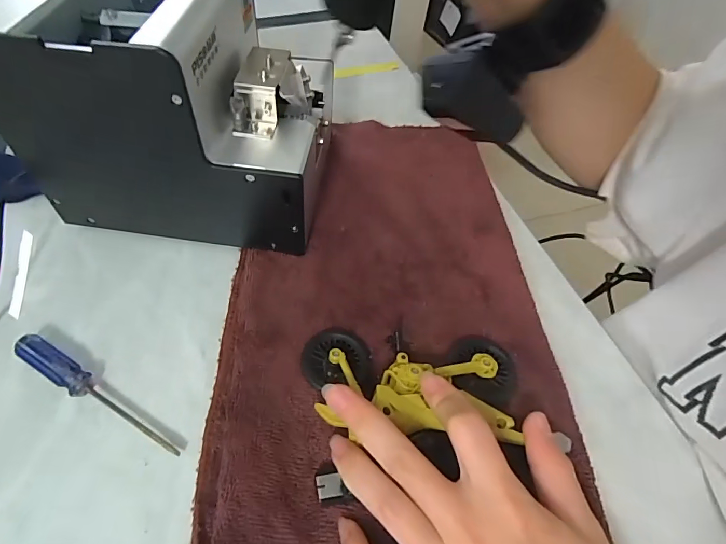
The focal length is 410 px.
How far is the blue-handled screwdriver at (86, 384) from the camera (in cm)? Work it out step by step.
Edge pixels: (20, 337), (179, 456)
Physical span parallel to the image plane: about 11.2 cm
Apparent span = sqrt((179 - 20)^2 + (456 - 337)^2) = 199 px
Depth = focal length * physical span / apparent span = 410 * 11.2 / 199 = 23.1 cm
